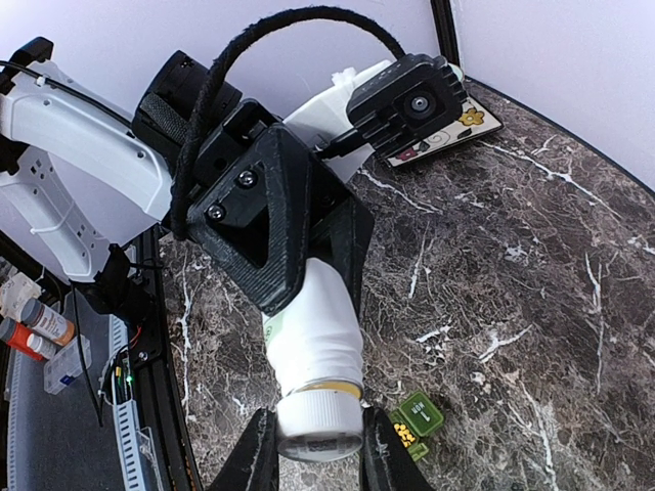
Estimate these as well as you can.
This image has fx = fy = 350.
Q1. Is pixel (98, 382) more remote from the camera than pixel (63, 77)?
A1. Yes.

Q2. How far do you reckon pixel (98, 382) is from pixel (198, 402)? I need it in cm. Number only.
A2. 21.8

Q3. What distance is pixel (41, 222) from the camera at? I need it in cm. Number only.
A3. 31.1

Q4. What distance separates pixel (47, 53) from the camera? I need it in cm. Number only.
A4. 21.2

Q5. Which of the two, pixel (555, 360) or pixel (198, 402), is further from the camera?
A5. pixel (198, 402)

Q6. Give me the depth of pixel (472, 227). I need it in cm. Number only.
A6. 42.2

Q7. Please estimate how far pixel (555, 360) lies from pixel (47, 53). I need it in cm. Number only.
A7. 56.5

